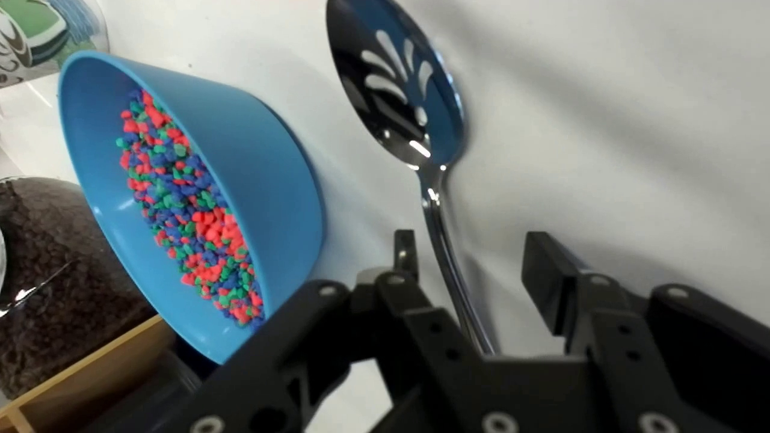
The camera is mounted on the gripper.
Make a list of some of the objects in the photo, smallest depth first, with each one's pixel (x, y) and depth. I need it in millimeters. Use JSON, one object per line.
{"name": "slotted metal spoon", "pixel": [401, 89], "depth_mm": 167}
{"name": "blue bowl", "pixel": [264, 175], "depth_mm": 191}
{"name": "colorful pebble", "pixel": [187, 214], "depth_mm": 260}
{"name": "jar of coffee beans", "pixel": [65, 294], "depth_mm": 368}
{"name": "wooden box", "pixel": [73, 398], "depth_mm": 404}

